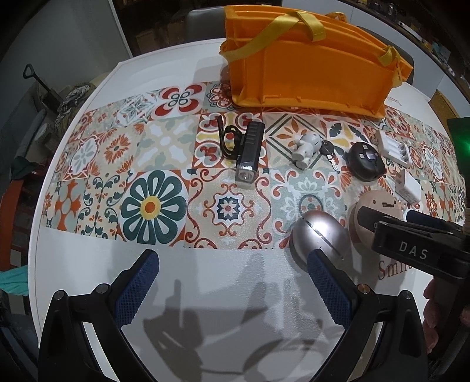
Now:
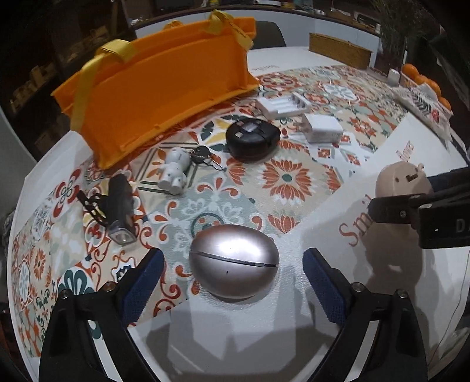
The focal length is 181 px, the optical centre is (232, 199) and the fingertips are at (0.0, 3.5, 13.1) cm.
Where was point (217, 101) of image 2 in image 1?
[350, 110]
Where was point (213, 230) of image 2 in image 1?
[322, 214]
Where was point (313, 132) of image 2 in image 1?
[403, 188]
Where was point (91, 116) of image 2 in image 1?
[255, 58]
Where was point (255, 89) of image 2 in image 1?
[379, 118]
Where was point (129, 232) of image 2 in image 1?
[254, 175]
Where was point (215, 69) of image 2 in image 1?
[365, 86]
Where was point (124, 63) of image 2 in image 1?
[312, 41]
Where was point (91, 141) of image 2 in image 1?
[236, 74]
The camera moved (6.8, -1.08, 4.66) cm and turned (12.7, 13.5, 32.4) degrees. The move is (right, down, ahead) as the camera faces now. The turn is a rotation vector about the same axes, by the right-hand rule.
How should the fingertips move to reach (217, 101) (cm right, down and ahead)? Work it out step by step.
Same point in image 1: (350, 110)
Lens distortion: too large to triangulate
Depth ~ 24.4 cm
Right of the camera ~ -2.4 cm
Down from the camera ~ -14.8 cm
From the fingertips = (right, down, depth) - fingertips = (-2.4, -14.8, 24.4) - (0.0, 3.5, 13.1) = (-2.4, -18.3, 11.3) cm
Between the fingers? no
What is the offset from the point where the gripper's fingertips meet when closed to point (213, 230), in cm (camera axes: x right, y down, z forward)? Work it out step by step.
Same point in image 1: (322, 214)
Lens distortion: too large to triangulate
Depth ~ 12.5 cm
Right of the camera = (x - centre x) * depth / focal length = (213 - 232) * 12.5 / 181 = -1.3 cm
Down from the camera = (y - centre y) * depth / focal length = (230 - 199) * 12.5 / 181 = 2.1 cm
From the fingertips = (right, down, depth) - fingertips = (-1.3, 2.1, 12.5) - (0.0, 3.5, 13.1) = (-1.3, -1.4, -0.6) cm
Between the fingers? maybe
